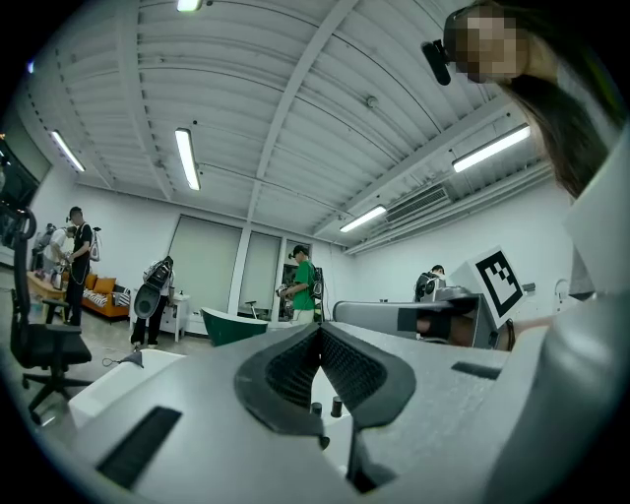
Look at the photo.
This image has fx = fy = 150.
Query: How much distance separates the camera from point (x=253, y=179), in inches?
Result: 81 inches
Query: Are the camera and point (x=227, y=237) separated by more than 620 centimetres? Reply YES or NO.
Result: NO
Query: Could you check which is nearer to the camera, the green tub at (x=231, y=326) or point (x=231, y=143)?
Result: point (x=231, y=143)
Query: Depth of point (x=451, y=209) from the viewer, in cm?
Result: 204 centimetres
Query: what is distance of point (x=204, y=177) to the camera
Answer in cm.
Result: 221 centimetres
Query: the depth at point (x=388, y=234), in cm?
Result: 327 centimetres
